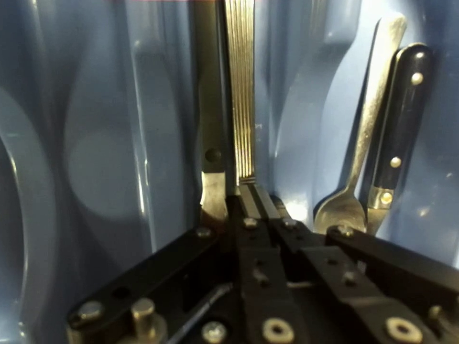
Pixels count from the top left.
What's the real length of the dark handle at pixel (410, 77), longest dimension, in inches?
3 inches
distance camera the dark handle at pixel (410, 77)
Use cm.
15 centimeters
